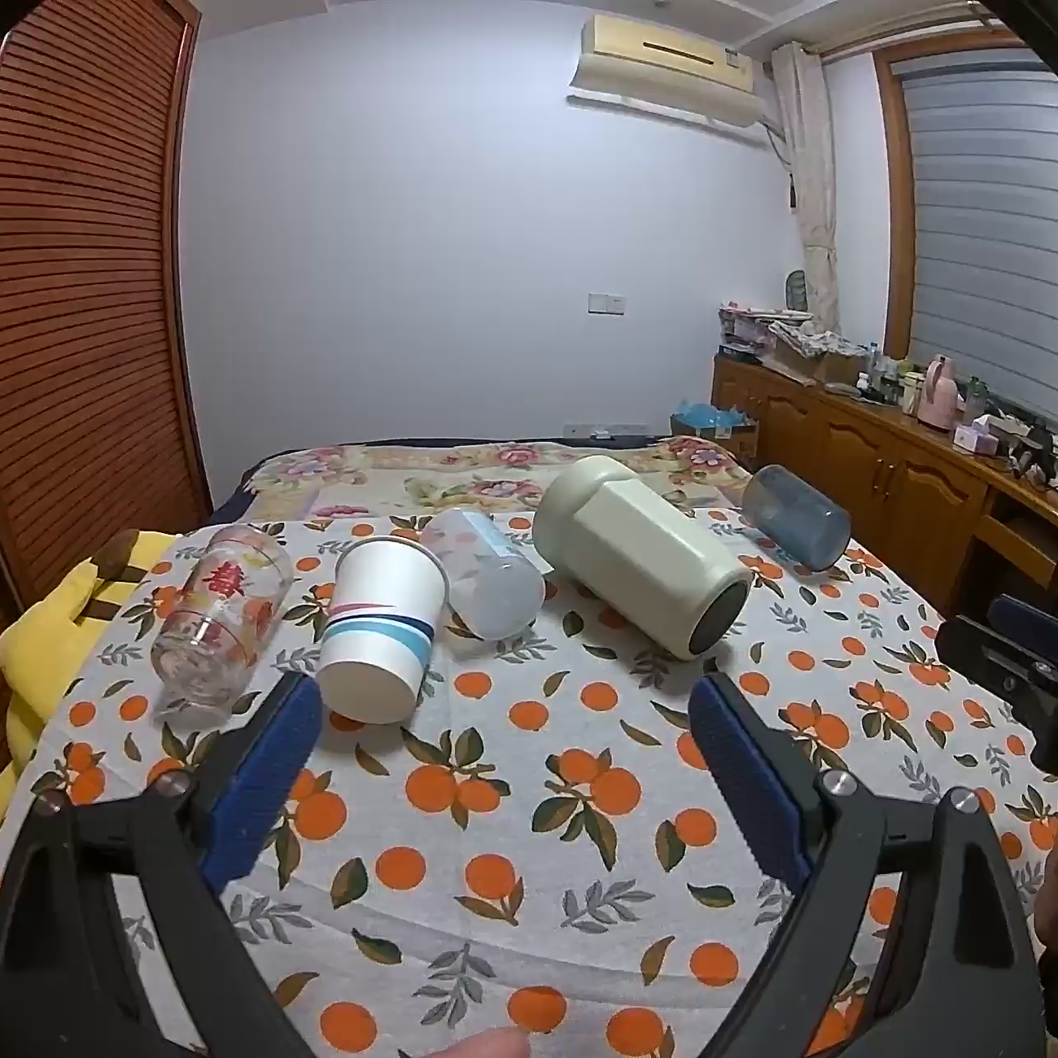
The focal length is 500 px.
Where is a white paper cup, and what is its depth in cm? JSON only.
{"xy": [387, 601], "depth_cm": 24.3}
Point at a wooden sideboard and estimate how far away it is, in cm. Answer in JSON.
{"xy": [894, 490], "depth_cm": 120.1}
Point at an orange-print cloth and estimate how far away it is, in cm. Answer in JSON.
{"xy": [536, 854], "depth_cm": 17.9}
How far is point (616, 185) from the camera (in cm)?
173.9
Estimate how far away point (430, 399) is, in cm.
212.7
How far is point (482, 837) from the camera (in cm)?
18.7
